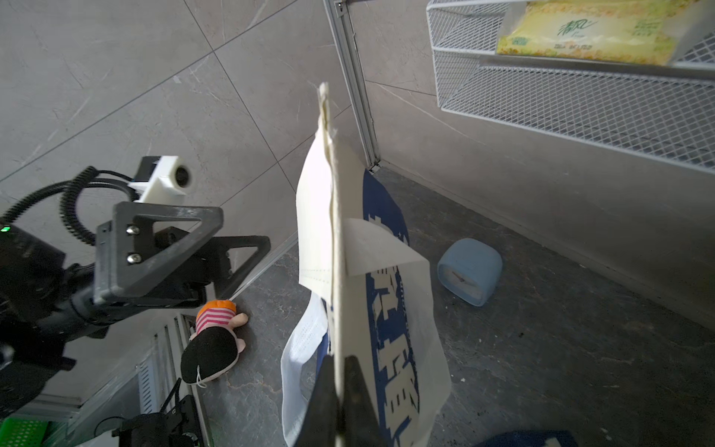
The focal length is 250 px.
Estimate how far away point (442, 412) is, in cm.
39.0
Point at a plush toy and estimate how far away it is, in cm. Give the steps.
Pixel: (209, 356)
Edges: (191, 335), (239, 353)
Apparent span = sqrt((239 - 191)^2 + (353 - 335)^2) = 51 px
True span ≈ 10.4 cm
Distance from the camera = focal length * true span / apparent span = 250 * 10.4 / 51 = 51.0 cm
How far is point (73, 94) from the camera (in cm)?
40.1
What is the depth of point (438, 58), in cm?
32.9
